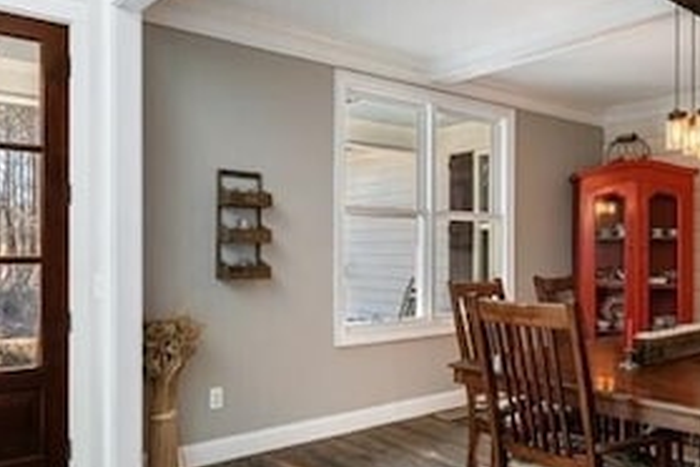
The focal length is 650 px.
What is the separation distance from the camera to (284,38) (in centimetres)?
387

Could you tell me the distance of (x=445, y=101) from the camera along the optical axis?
4855 mm

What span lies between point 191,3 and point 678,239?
4141 millimetres

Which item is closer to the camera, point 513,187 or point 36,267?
point 36,267

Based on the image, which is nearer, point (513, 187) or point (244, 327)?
point (244, 327)

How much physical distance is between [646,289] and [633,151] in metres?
1.17

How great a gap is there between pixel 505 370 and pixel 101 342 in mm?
1804

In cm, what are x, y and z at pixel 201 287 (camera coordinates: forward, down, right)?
(355, 30, -82)

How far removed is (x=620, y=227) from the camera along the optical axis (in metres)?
5.28

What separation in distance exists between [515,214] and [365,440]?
91.1 inches

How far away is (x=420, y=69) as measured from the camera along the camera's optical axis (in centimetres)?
461

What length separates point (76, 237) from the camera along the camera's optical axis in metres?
3.04

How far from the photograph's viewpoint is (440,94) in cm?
481

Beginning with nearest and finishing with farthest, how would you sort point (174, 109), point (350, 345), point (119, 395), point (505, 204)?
point (119, 395), point (174, 109), point (350, 345), point (505, 204)

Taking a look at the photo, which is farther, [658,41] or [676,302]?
[676,302]

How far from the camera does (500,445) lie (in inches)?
96.0

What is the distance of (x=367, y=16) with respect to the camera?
3.77 metres

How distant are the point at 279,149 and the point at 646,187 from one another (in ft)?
9.79

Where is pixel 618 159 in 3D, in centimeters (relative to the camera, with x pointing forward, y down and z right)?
(549, -61, 222)

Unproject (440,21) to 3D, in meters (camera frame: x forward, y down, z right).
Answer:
(3.87, -1.24, 0.52)

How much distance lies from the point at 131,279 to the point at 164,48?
132 cm

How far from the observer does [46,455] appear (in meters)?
2.99

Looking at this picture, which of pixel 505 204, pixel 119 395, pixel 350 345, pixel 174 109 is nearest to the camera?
pixel 119 395
